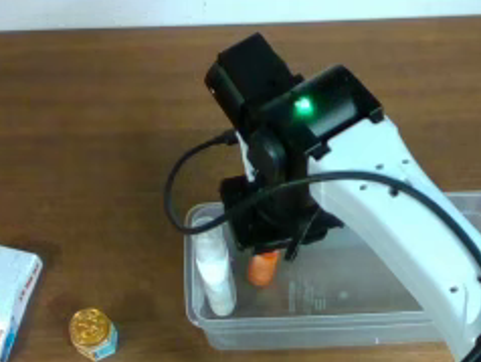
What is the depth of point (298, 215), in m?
0.76
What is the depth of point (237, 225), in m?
0.79
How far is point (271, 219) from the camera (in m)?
0.78
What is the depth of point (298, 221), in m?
0.77
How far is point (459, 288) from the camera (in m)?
0.56
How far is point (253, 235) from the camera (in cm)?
78.8
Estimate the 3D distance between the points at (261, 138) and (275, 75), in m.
0.08
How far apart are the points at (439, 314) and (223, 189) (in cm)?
27.9
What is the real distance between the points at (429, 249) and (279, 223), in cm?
23.1
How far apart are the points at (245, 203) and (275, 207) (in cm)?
5.0
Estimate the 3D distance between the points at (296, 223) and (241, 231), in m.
0.05
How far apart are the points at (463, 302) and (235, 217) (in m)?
0.29
